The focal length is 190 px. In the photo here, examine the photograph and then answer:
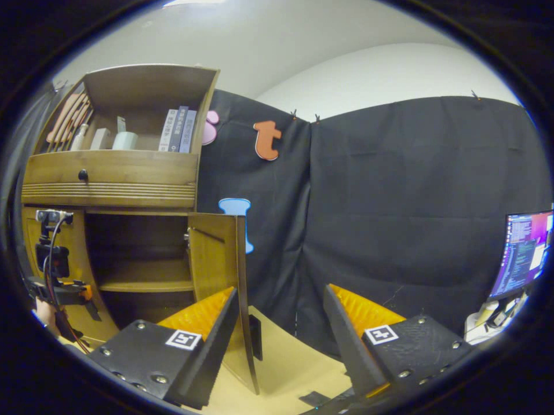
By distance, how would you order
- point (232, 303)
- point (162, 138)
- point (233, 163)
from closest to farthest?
point (232, 303)
point (162, 138)
point (233, 163)

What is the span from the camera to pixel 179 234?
0.673m

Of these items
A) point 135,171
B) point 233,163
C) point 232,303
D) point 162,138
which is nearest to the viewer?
point 232,303

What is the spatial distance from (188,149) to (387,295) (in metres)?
1.027

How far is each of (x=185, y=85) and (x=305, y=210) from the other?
3.029 feet

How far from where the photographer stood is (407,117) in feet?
2.187

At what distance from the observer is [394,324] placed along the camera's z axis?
0.063 m

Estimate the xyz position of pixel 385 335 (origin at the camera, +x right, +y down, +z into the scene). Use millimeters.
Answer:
(51, 67, 56)

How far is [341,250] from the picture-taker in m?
0.831

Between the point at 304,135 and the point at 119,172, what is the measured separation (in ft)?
3.577

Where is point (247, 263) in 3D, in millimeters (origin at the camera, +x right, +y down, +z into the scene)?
(-141, 304, 857)

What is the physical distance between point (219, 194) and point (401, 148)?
0.891 meters

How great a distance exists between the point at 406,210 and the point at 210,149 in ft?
3.148

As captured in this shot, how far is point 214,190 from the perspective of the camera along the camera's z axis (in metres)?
0.824

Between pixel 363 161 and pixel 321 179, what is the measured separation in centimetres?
25.7

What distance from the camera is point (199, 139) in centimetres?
42.7

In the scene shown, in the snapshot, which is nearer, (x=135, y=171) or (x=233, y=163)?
(x=135, y=171)

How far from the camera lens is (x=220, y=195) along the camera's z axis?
0.837 metres

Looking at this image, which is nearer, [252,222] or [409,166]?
[409,166]

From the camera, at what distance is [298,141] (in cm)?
111.4

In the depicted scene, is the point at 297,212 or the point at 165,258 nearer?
the point at 165,258

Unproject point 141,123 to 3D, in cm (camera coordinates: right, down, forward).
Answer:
(-58.3, -41.6, 57.0)

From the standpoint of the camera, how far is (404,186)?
2.190 feet
